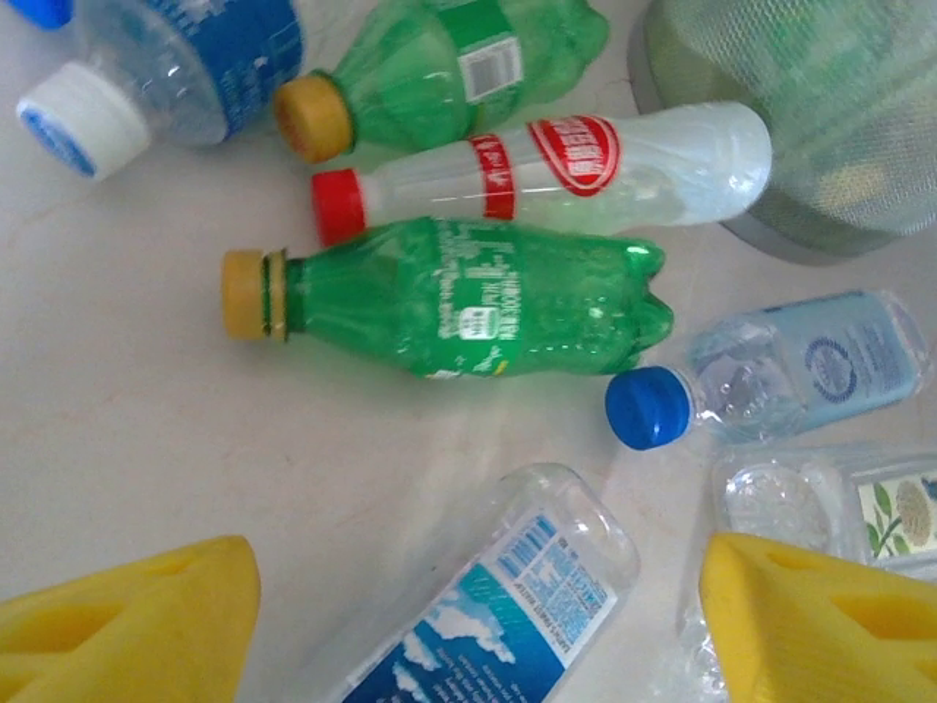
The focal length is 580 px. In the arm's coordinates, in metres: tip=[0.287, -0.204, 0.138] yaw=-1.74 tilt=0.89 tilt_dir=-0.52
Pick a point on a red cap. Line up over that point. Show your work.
Red cap: at (338, 207)
Spot straight below the gripper: (341, 572)
Gap right in the image ≈ -0.015 m
Gap up in the image ≈ 0.126 m
Image right, in the arm's axes = (cos(yaw), sin(yaw)) = (cos(-1.74), sin(-1.74)) = (-0.168, -0.986)
Image up, in the arm's axes = (-sin(yaw), cos(yaw)) = (0.986, -0.168)
Move = gap right * image right + gap up * image up = -0.015 * (-0.168, -0.986) + 0.126 * (0.986, -0.168) = (0.127, -0.006) m
Target = tip + move = (0.287, -0.204) + (0.127, -0.006) = (0.414, -0.210) m
Distance to move = sqrt(0.127^2 + (-0.006)^2) = 0.127 m
Lined up before the move (within 0.02 m)? 0.127 >= 0.02, so no
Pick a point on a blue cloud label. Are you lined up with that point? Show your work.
Blue cloud label: at (498, 607)
Spot straight below the gripper: (341, 572)
Gap right in the image ≈ 0.035 m
Gap up in the image ≈ -0.010 m
Image right, in the arm's axes = (cos(yaw), sin(yaw)) = (cos(-1.74), sin(-1.74)) = (-0.168, -0.986)
Image up, in the arm's axes = (-sin(yaw), cos(yaw)) = (0.986, -0.168)
Move = gap right * image right + gap up * image up = 0.035 * (-0.168, -0.986) + (-0.010) * (0.986, -0.168) = (-0.016, -0.033) m
Target = tip + move = (0.287, -0.204) + (-0.016, -0.033) = (0.271, -0.237) m
Distance to move = sqrt((-0.016)^2 + (-0.033)^2) = 0.037 m
Lined up (within 0.02 m)? 0.037 >= 0.02, so no
